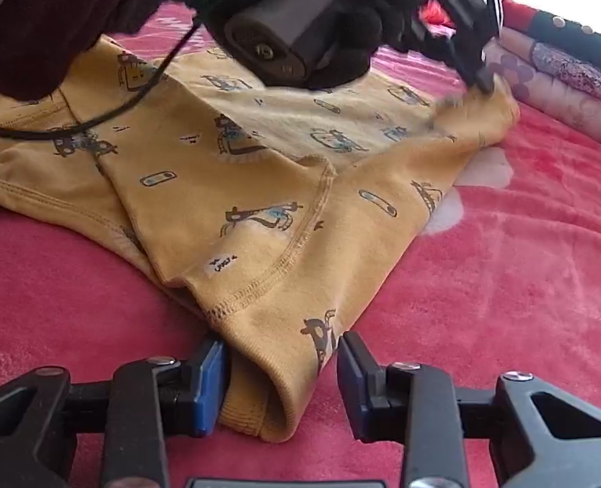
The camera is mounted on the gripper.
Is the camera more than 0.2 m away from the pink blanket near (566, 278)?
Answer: yes
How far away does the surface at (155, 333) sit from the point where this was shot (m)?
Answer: about 0.165 m
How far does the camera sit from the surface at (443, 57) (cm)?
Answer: about 33.1 cm
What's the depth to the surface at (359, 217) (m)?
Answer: about 0.221 m
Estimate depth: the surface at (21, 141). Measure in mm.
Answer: about 221 mm
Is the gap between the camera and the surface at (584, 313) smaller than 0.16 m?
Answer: no
